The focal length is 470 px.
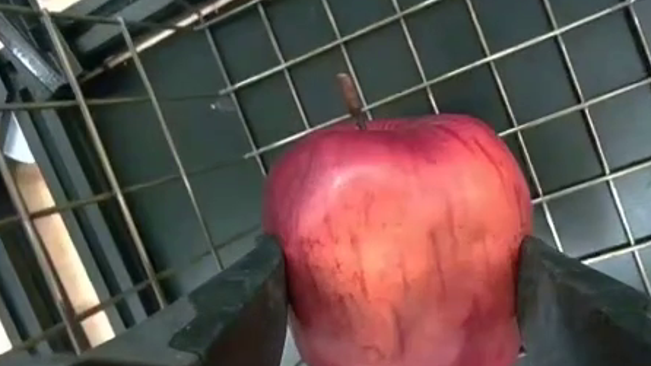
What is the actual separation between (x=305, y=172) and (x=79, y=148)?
6.11 inches

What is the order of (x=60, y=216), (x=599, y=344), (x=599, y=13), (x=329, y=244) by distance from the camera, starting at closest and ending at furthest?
(x=599, y=344) → (x=329, y=244) → (x=599, y=13) → (x=60, y=216)

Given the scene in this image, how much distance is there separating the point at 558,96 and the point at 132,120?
0.587 feet

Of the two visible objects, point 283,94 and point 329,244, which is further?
point 283,94

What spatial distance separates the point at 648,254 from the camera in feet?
0.551

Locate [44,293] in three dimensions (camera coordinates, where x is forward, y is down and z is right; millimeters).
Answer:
(226, 51, -129)

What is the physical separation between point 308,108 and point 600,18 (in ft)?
0.377

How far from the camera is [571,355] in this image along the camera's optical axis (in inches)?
2.95

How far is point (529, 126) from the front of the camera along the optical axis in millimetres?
173

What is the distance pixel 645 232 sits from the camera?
16.7 cm

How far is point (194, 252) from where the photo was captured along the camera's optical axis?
0.218m

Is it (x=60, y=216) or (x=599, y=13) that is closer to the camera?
(x=599, y=13)

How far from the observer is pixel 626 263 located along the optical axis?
0.559 feet

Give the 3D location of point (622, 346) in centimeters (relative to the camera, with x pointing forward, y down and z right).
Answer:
(6.2, 2.3, 4.1)

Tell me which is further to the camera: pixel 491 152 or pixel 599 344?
pixel 491 152

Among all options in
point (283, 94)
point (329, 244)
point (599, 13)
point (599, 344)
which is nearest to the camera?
point (599, 344)

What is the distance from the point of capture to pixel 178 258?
0.221m

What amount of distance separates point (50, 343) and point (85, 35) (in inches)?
5.27

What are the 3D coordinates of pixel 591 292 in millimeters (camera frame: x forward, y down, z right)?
(73, 18, 43)

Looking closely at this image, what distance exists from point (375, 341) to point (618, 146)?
130 mm

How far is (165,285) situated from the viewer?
22.5 cm

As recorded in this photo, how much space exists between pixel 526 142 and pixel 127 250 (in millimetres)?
177

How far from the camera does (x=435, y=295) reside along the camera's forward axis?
91mm
